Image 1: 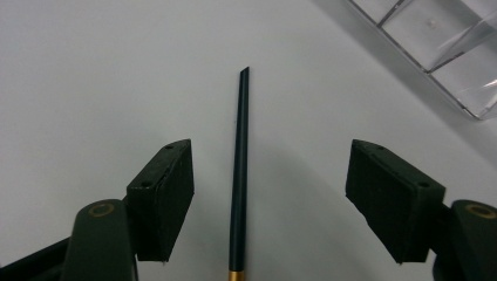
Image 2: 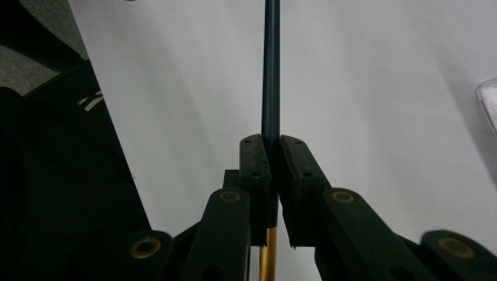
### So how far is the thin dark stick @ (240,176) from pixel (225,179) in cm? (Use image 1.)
0.8 cm

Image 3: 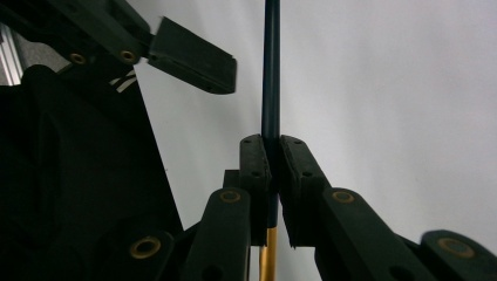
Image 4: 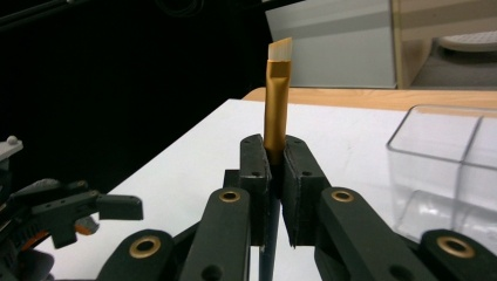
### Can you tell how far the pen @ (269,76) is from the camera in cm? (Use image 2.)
8.5 cm

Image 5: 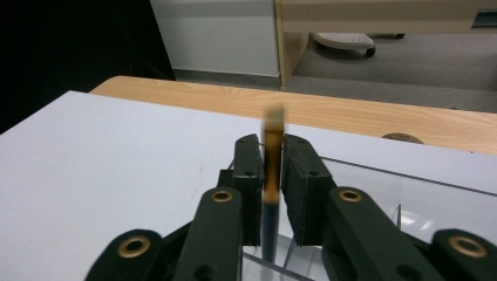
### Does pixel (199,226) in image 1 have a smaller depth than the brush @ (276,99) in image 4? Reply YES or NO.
NO

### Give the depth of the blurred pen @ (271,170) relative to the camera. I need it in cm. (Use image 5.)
9.8 cm

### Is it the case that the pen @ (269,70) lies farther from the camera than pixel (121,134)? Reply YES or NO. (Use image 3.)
NO

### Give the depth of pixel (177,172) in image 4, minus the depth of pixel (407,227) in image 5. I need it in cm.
24.9 cm

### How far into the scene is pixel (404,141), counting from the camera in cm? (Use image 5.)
28.9 cm

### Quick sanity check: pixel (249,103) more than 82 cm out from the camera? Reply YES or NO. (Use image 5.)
NO

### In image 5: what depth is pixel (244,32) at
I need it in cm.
136.1 cm

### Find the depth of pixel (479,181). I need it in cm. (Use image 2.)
20.7 cm

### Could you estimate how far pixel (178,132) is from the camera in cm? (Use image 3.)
22.6 cm

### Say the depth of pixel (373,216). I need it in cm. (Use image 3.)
6.1 cm

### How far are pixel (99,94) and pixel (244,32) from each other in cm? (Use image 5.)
103.8 cm

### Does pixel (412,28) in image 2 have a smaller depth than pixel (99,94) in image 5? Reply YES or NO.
YES

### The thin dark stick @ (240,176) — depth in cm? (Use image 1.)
13.4 cm

